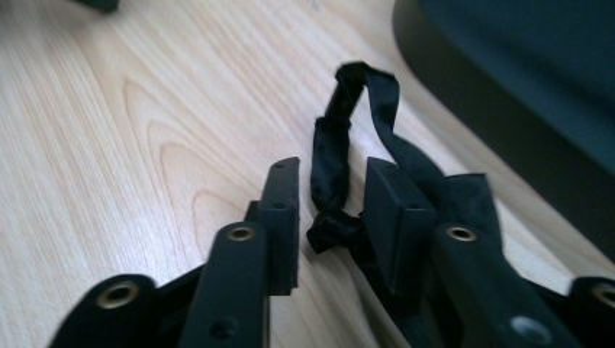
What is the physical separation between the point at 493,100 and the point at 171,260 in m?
0.133

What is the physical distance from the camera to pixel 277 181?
88mm

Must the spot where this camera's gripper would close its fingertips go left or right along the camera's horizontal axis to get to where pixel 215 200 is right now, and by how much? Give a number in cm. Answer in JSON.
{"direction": "left", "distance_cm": 4.5}

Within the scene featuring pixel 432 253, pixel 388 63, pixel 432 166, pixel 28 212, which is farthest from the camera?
pixel 388 63

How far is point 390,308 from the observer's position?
0.315ft

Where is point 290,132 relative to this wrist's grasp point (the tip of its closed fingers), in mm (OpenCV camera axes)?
(-16, -25, 26)

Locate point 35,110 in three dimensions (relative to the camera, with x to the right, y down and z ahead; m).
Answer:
(-0.128, -0.030, 0.148)

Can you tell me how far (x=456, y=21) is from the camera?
16.4 centimetres

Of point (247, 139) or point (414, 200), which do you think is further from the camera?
point (247, 139)

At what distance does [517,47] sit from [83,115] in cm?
21.1

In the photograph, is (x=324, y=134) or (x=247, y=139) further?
(x=247, y=139)

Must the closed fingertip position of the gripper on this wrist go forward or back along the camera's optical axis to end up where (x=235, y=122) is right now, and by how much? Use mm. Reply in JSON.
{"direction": "forward", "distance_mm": 29}

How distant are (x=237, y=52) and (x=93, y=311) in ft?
0.453

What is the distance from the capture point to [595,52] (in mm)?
151

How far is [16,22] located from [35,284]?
155 millimetres

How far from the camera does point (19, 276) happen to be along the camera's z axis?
113mm

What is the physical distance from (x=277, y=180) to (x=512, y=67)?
0.133m

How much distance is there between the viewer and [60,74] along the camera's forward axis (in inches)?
6.21

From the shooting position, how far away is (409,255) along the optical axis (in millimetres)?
76

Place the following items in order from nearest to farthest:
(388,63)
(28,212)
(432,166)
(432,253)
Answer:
(432,253), (432,166), (28,212), (388,63)

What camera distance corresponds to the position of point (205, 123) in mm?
142

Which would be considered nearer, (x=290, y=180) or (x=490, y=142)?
(x=290, y=180)

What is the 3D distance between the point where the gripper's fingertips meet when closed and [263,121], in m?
0.051

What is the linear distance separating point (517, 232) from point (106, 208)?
158 millimetres

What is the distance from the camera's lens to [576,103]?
0.454ft

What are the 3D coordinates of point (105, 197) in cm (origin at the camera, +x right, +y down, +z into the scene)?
(-8.2, 1.0, 12.7)

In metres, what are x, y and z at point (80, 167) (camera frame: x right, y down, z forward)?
(-0.096, -0.003, 0.133)
